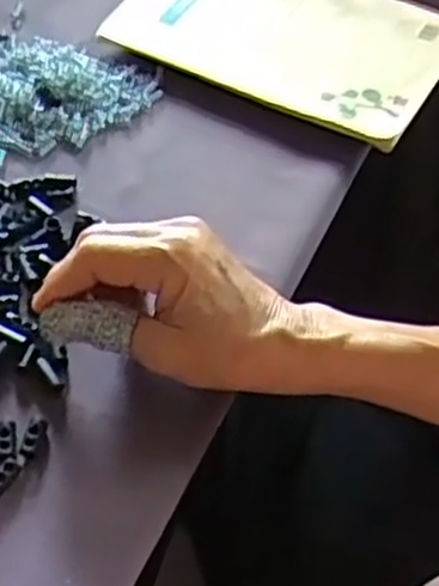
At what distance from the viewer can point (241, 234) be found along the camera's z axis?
468mm

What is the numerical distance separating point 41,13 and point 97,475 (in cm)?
36.9

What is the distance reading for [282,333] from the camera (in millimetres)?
367

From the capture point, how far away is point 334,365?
374 mm

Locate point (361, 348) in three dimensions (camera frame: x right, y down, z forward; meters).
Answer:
(0.063, 0.026, 0.373)

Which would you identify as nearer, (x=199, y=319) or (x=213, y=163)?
(x=199, y=319)

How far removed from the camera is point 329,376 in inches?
14.83

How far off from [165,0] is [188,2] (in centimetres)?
1.6

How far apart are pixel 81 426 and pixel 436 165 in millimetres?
406

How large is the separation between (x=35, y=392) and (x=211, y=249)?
0.110m

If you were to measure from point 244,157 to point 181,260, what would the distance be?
0.554 feet

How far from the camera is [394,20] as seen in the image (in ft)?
1.866

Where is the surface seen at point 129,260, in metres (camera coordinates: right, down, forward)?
(-0.039, -0.014, 0.357)

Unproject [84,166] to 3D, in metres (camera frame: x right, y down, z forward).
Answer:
(-0.080, -0.074, 0.491)

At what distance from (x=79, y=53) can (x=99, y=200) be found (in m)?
0.121

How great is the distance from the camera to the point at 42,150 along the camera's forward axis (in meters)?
0.497

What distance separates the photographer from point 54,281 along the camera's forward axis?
1.196 ft

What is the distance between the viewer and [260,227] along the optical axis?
0.471 meters

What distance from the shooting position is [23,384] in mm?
395
